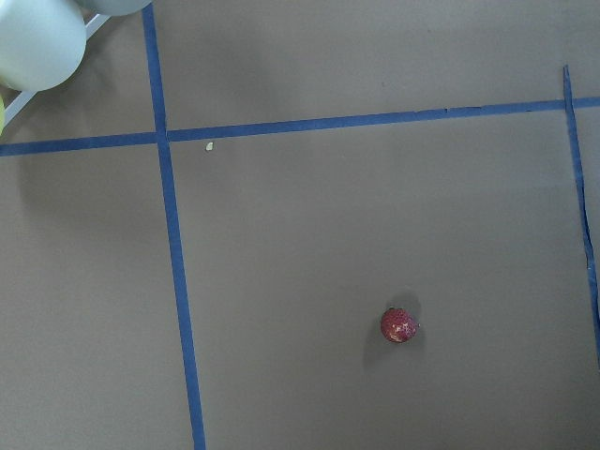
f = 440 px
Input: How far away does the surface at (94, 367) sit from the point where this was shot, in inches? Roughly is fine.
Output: 14 in.
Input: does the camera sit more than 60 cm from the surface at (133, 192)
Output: No.
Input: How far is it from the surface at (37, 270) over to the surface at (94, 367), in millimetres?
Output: 93 mm.
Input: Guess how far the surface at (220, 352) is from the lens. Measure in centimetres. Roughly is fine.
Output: 38 cm.
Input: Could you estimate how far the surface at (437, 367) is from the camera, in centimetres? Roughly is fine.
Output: 41 cm.
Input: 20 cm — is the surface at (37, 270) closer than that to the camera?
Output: No.
